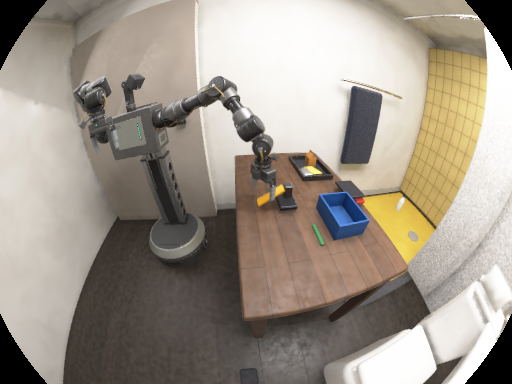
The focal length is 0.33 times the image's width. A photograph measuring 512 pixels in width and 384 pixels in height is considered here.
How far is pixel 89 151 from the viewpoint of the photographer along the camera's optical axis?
3.917 ft

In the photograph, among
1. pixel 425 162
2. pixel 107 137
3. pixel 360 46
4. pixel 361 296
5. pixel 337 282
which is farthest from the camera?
pixel 425 162

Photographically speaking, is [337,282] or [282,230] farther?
[282,230]

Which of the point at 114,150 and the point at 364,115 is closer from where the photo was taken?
the point at 114,150

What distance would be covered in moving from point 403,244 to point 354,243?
1514 millimetres

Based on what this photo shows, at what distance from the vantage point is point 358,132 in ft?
4.878

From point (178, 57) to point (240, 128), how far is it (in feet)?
3.466

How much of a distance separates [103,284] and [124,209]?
3.182 feet

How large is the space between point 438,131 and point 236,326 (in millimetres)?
3175

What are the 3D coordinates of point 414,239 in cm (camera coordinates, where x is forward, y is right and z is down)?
(134.1, 186.9, 56.0)

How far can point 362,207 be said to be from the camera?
0.746 meters

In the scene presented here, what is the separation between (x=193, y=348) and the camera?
0.757m

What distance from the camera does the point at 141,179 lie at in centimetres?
150.1

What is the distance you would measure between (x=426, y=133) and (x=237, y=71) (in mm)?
2637

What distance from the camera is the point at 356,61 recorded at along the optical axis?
45.07 inches

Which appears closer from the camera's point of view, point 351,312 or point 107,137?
point 107,137

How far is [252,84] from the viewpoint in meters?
1.268

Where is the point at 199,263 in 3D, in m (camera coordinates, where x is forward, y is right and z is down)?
(1.369, -0.501, 0.634)

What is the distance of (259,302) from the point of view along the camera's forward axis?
1.374 feet

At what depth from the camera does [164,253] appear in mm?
1177

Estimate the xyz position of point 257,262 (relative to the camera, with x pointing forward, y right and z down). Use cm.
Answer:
(53.5, 0.5, 23.4)

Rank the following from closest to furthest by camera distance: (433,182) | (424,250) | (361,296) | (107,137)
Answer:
(361,296) → (107,137) → (424,250) → (433,182)

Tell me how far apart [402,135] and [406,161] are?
521 millimetres
